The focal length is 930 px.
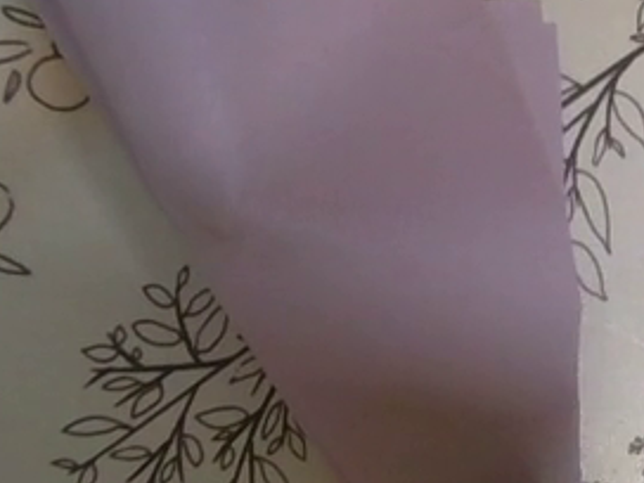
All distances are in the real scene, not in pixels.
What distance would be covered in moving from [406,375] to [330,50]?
32 millimetres

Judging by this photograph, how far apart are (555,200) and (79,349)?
4.7cm

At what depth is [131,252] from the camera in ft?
0.287

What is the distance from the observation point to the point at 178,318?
0.290ft

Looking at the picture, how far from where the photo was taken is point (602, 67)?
9.2cm

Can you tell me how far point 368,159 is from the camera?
3.44 inches

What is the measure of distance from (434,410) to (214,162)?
1.26 inches

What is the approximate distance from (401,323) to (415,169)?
15mm

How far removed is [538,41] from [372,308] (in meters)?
0.031

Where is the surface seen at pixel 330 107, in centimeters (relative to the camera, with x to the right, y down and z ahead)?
(0.1, -1.2, 8.7)

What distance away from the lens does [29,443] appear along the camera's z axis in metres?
0.088

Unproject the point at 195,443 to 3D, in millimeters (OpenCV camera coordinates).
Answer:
(-11, 19, 89)

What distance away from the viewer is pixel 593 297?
0.093m

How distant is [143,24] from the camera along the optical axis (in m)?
0.084

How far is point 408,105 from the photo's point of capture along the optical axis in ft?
0.287

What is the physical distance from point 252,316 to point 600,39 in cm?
4.5

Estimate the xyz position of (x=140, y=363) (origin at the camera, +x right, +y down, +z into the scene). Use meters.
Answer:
(-0.016, 0.011, 0.088)

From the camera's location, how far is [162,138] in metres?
0.085
